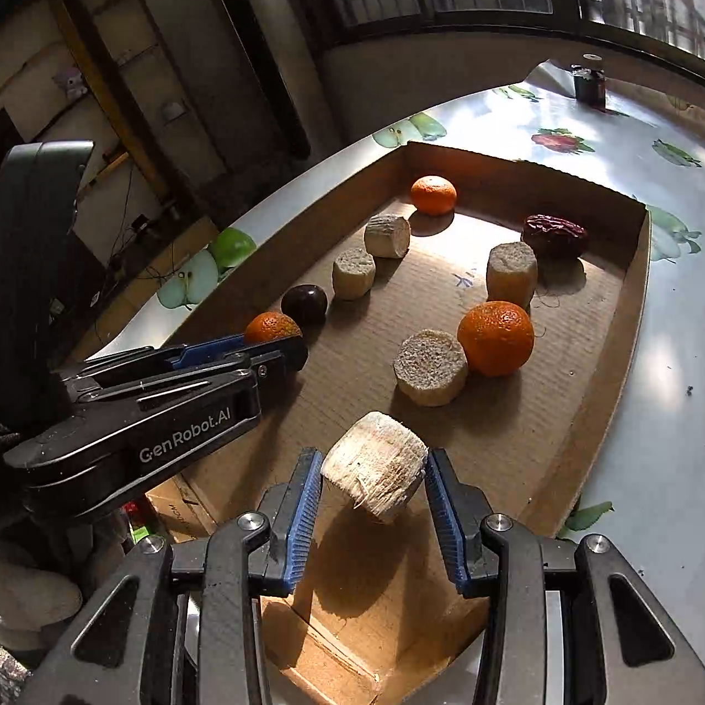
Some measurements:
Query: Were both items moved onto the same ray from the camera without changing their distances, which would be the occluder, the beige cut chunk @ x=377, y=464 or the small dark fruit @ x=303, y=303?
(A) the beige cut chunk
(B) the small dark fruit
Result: A
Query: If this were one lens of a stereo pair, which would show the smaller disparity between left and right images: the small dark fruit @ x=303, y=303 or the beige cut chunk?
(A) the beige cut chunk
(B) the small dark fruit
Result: B
